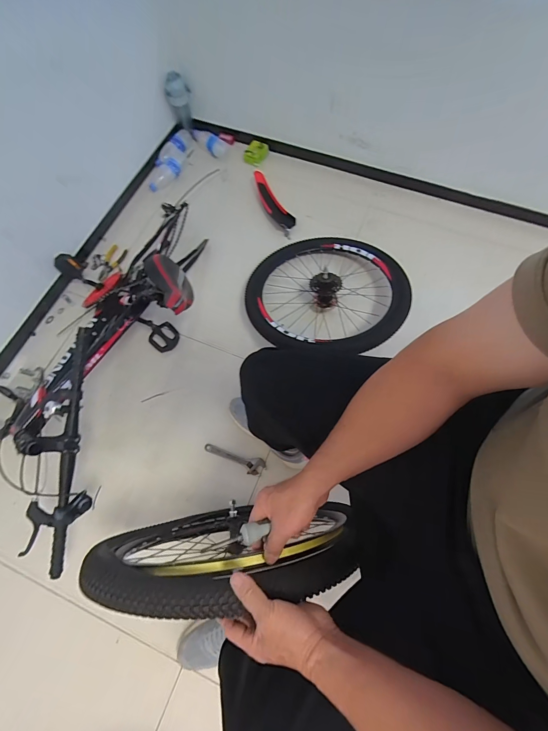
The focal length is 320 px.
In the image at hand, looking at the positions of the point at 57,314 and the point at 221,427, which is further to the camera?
the point at 57,314

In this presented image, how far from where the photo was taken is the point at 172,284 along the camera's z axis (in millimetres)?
762

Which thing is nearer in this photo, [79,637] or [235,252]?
[79,637]

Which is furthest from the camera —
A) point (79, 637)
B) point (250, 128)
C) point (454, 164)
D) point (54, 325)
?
point (250, 128)

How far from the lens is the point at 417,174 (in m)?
1.078

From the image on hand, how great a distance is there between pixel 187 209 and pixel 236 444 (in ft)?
2.680

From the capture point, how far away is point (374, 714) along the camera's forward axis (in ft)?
0.957

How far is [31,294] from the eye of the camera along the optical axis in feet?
3.400

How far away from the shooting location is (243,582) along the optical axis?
406mm

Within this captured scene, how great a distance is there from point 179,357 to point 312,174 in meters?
0.828

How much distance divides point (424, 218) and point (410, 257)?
0.459 ft

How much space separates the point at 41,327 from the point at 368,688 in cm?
123.9

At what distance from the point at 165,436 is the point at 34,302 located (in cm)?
62.6

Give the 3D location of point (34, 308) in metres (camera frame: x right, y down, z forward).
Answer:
(-0.792, -0.187, 1.058)

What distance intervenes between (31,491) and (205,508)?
1.354 feet

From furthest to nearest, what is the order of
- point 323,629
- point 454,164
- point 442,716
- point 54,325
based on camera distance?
point 54,325, point 454,164, point 323,629, point 442,716

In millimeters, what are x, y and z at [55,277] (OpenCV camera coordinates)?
(-732, -294, 1074)

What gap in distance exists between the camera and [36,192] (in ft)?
2.965

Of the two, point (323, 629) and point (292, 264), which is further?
point (292, 264)

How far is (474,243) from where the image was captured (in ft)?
3.704

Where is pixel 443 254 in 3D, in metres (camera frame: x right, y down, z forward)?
(0.625, -0.407, 1.178)

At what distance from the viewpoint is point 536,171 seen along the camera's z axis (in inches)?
36.52

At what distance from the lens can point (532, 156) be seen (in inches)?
34.88
